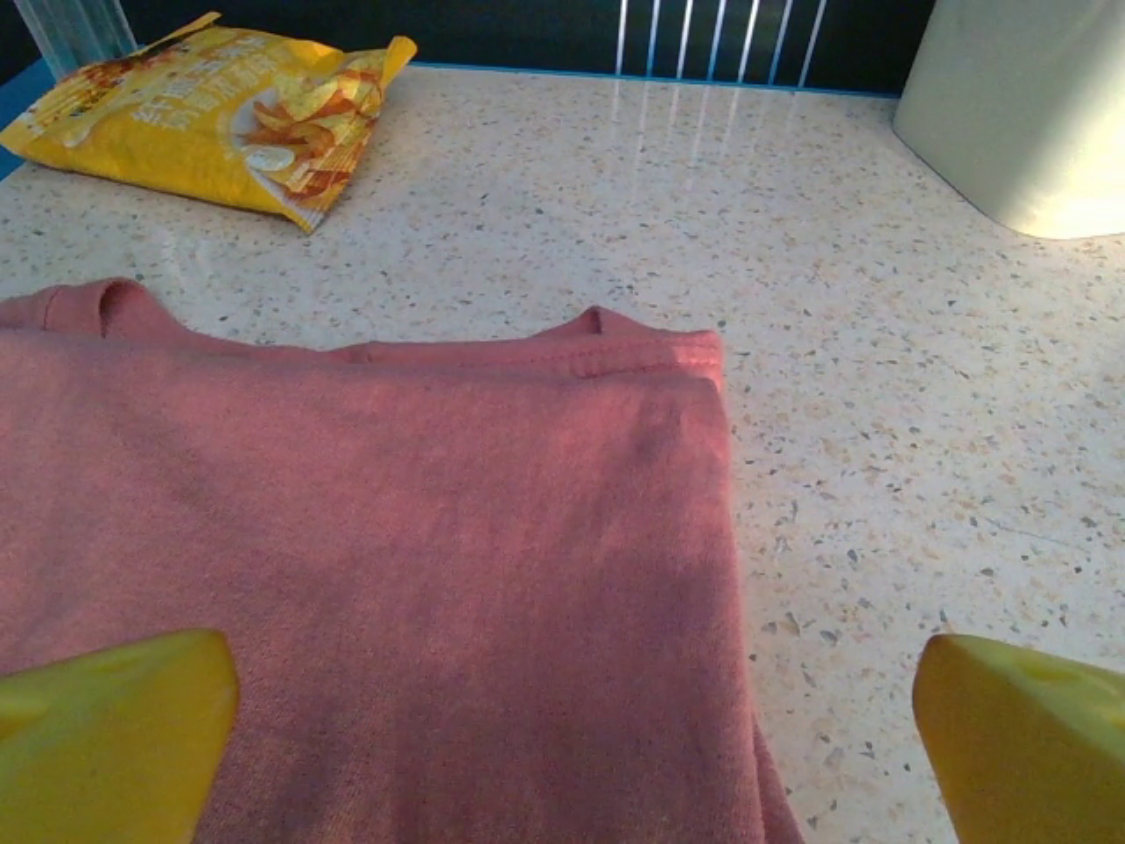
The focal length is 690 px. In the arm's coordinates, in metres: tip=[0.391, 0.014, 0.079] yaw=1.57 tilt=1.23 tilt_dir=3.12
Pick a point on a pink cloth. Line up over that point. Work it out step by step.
Pink cloth: pixel (454, 552)
Going straight down, the gripper lands at: (559, 773)
Error right in the image ≈ -0.025 m
Error up in the image ≈ 0.046 m
Image right, in the arm's axes = (cos(yaw), sin(yaw)) = (cos(1.57), sin(1.57)) = (0.001, 1.000)
Image up, in the arm's axes = (-sin(yaw), cos(yaw)) = (-1.000, 0.001)
Move = error right × image right + error up × image up = -0.025 × (0.001, 1.000) + 0.046 × (-1.000, 0.001) = (-0.046, -0.025) m
New position = tip + move = (0.391, 0.014) + (-0.046, -0.025) = (0.345, -0.011) m
Distance to move = √((-0.046)² + (-0.025)²) = 0.052 m
Lined up before the move (within 0.02 m)? 0.052 ≥ 0.02, so no
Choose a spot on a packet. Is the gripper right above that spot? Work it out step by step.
Packet: pixel (243, 118)
Going straight down, the gripper lands at: (559, 773)
Error right in the image ≈ -0.141 m
Error up in the image ≈ 0.253 m
Image right, in the arm's axes = (cos(yaw), sin(yaw)) = (cos(1.57), sin(1.57)) = (0.001, 1.000)
Image up, in the arm's axes = (-sin(yaw), cos(yaw)) = (-1.000, 0.001)
Move = error right × image right + error up × image up = -0.141 × (0.001, 1.000) + 0.253 × (-1.000, 0.001) = (-0.253, -0.141) m
New position = tip + move = (0.391, 0.014) + (-0.253, -0.141) = (0.138, -0.127) m
Distance to move = √((-0.253)² + (-0.141)²) = 0.290 m
Lined up (within 0.02 m)? 0.290 ≥ 0.02, so no
